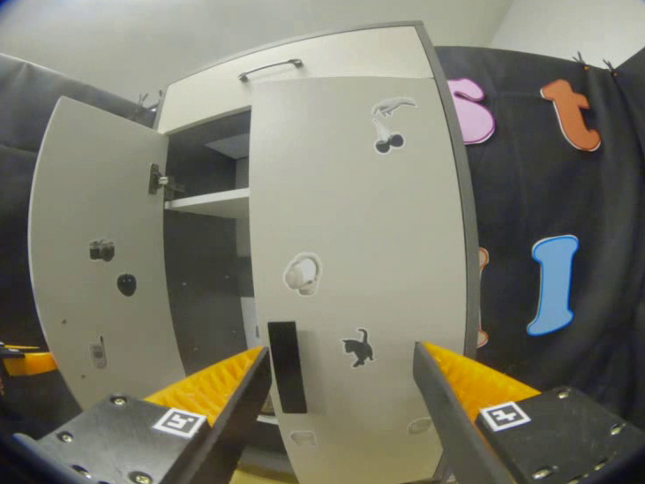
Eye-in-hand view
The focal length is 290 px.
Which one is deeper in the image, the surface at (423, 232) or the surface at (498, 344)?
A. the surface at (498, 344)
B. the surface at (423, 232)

A. the surface at (498, 344)

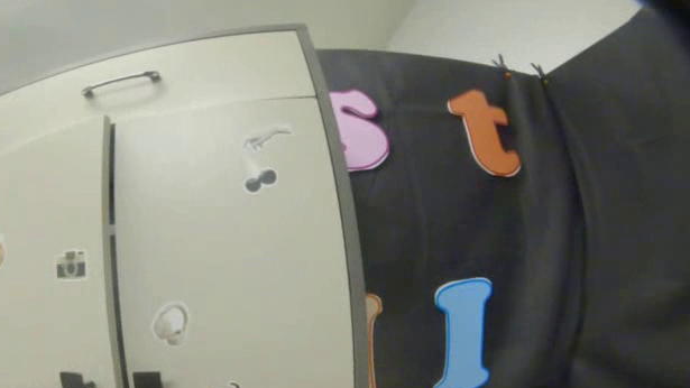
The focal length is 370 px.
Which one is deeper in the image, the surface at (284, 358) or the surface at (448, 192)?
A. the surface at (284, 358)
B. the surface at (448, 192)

B. the surface at (448, 192)

